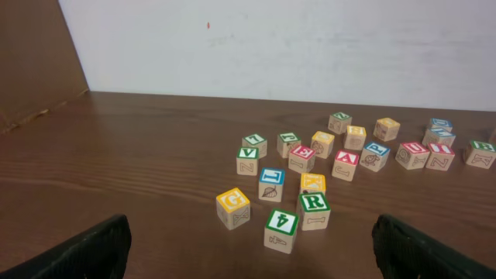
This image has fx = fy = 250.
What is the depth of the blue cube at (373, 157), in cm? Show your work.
Physical span ~ 4.0 cm
Opposite edges: (369, 169), (379, 144)
Span in pixels = sqrt((379 - 369)**2 + (169 - 144)**2) = 27 px
Distance = focal length * physical span / span in pixels = 250 * 4.0 / 27 = 37.0 cm
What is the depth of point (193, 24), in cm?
55.7
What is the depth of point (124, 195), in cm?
33.9
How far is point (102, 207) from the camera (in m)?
0.322
